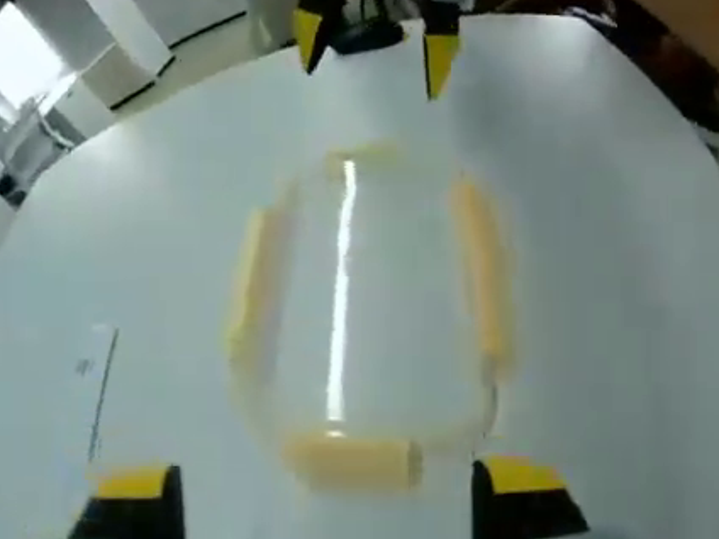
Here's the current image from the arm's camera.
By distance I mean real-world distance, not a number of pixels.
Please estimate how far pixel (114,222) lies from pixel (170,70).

394.7 centimeters

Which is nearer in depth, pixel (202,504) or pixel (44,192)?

Pixel (202,504)

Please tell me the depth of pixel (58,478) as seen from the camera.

18.7 centimeters

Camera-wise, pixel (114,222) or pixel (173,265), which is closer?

Pixel (173,265)

